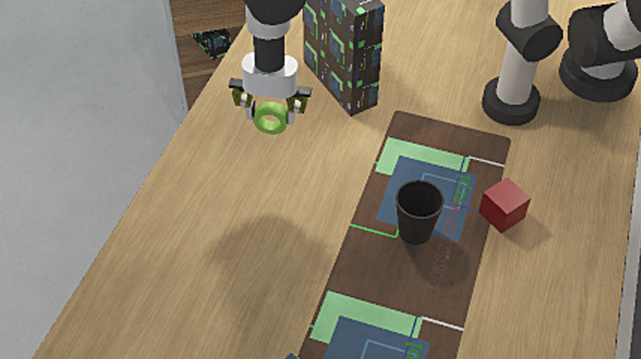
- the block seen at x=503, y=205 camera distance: 4 ft.
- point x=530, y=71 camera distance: 4 ft.
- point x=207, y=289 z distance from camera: 4 ft.
